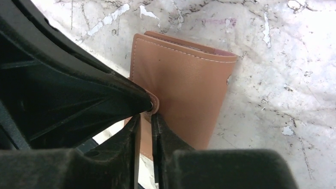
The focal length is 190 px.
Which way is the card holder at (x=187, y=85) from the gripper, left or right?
Right.
